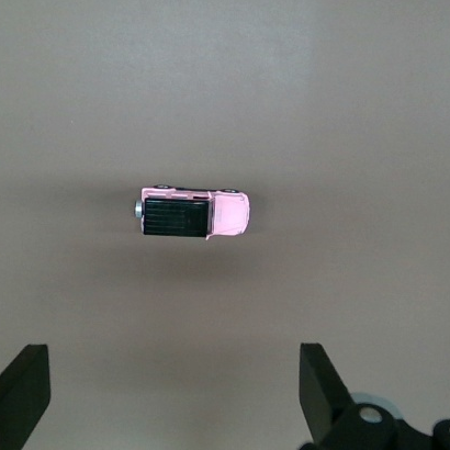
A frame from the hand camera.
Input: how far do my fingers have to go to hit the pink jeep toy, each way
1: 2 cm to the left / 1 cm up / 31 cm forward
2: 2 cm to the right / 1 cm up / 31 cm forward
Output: 1: 2 cm to the left / 1 cm up / 31 cm forward
